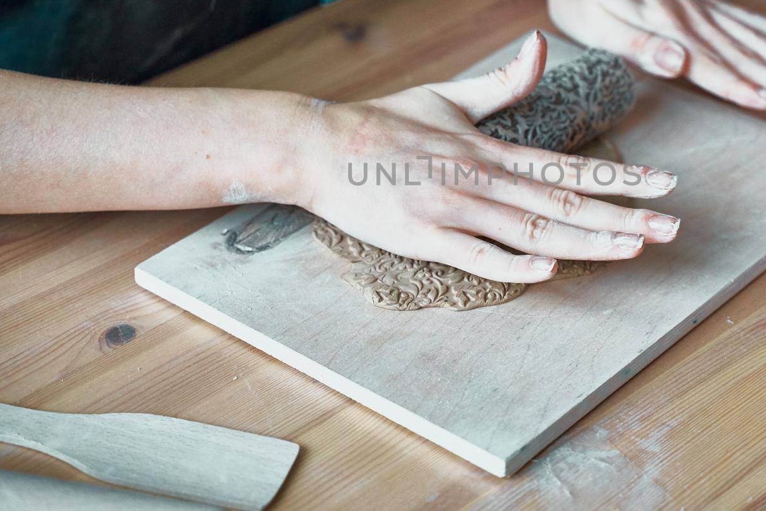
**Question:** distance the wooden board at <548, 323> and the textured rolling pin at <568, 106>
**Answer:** The Euclidean distance from the wooden board at <548, 323> to the textured rolling pin at <568, 106> measures 14.4 centimeters.

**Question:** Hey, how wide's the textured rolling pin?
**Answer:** Side to side, the width of the textured rolling pin is about 4.5 centimeters.

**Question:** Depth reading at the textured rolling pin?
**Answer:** The camera depth at the textured rolling pin is 78.4 centimeters.

